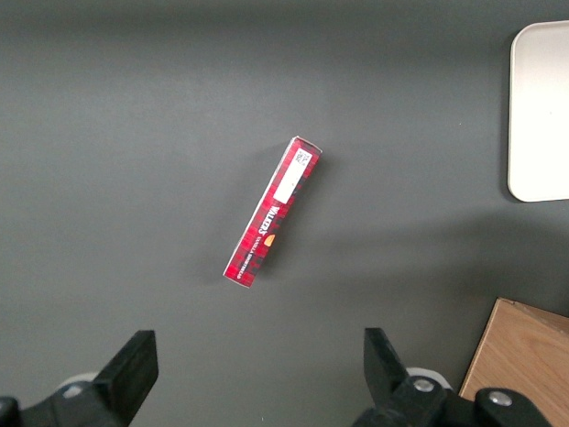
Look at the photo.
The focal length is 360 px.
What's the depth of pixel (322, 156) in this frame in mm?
544

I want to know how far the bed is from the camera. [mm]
not in the image

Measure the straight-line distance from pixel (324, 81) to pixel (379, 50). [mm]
91

